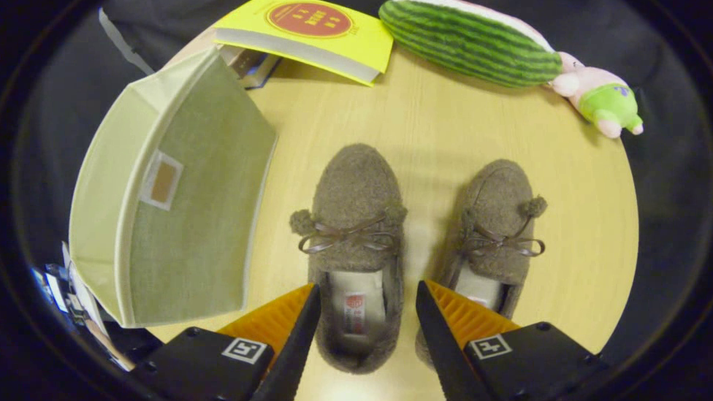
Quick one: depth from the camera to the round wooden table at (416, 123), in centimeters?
Roughly 28.2 centimeters.
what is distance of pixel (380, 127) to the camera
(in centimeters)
Roughly 28.7 centimeters from the viewpoint.
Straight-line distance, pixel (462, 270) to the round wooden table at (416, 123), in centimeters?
The distance is about 21.1 centimeters.
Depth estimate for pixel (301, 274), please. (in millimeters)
Its depth is about 246 millimeters.
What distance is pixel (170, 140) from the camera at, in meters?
Somewhere near 0.131 meters.
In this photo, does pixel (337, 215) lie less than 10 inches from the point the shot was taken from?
Yes.
